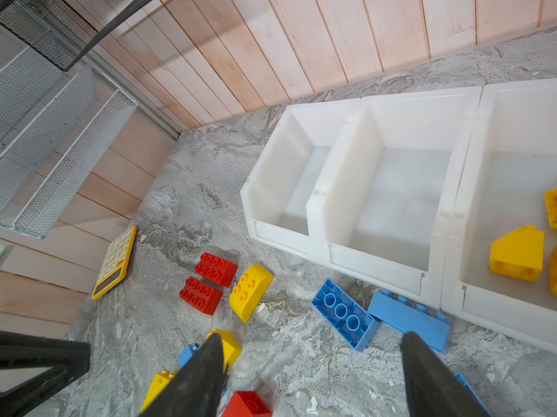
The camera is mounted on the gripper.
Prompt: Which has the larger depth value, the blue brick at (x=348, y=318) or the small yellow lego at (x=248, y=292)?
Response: The small yellow lego

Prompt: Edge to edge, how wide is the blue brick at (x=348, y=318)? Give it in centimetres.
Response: ~3.2cm

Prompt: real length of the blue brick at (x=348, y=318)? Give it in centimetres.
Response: ~6.8cm

